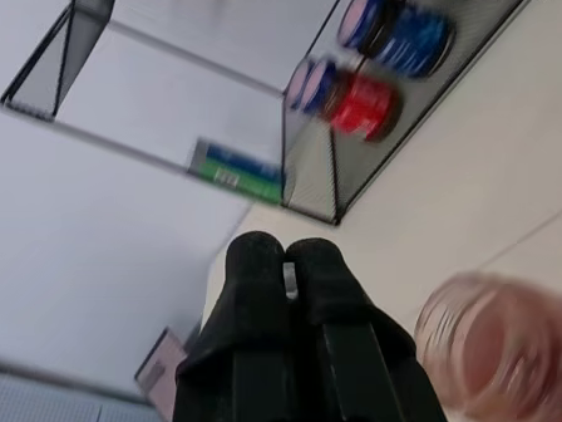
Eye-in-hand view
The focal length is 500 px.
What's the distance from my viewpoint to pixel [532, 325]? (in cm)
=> 16.9 centimetres
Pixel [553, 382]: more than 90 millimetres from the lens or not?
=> Yes
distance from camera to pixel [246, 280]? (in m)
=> 0.078 metres
